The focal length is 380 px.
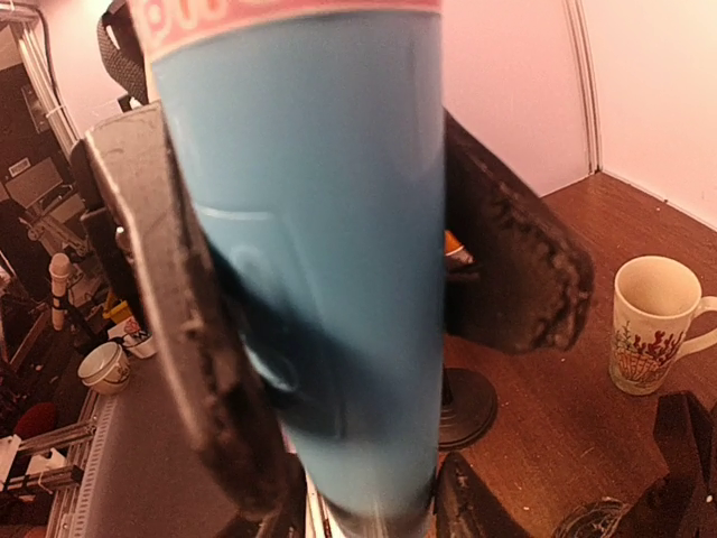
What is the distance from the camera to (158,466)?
0.468 m

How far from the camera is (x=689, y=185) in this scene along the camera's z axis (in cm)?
53.1

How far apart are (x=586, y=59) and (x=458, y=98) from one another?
333mm

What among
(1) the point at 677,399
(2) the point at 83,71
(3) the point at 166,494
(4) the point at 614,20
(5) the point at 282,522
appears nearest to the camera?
(5) the point at 282,522

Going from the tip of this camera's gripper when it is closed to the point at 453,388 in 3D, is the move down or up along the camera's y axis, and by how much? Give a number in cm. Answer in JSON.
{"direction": "down", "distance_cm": 9.2}

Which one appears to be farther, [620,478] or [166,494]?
[166,494]

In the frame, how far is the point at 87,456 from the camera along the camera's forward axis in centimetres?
51.3

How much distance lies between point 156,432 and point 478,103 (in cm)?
84.3

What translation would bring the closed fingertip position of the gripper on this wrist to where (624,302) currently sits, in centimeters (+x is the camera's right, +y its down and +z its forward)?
(24.0, -2.1, 20.4)

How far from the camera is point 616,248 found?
1.789 ft

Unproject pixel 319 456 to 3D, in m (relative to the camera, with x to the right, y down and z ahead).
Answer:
(-0.009, 0.039, 0.072)

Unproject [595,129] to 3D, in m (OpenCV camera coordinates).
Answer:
(0.540, -0.320, 0.737)

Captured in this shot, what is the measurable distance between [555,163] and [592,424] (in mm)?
638

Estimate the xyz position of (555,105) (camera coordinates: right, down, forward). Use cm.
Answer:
(41.9, -35.3, 71.5)

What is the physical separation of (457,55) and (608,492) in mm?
715

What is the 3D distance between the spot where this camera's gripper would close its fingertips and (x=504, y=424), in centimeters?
35.7

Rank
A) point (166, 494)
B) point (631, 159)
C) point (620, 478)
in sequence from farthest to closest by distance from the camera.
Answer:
1. point (631, 159)
2. point (166, 494)
3. point (620, 478)

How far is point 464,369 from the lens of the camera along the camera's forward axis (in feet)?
1.495

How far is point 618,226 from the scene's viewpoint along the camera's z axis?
22.96 inches

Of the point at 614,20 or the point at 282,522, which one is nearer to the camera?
the point at 282,522

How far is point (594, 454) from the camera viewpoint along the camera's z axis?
31.3 centimetres

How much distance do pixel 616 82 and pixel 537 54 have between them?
183mm

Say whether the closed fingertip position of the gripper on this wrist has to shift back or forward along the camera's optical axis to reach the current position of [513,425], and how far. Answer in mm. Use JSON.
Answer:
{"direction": "forward", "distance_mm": 289}

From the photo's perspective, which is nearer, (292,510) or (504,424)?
(292,510)

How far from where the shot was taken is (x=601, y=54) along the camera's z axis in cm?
61.4

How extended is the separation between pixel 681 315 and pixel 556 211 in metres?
0.471

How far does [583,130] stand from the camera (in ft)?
2.488
